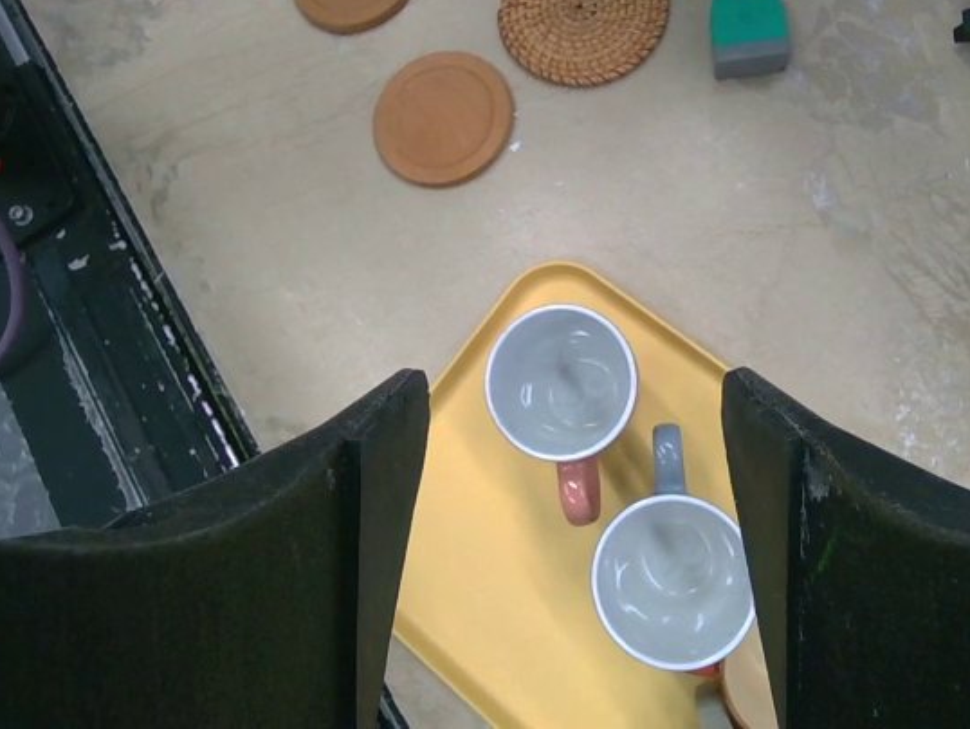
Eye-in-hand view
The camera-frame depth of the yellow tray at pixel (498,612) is 38 centimetres.
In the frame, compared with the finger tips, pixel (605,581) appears lower.
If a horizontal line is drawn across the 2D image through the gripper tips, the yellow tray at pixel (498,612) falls below it.
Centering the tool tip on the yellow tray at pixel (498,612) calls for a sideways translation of 4 centimetres to the left.
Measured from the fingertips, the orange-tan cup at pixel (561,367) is 24 centimetres away.
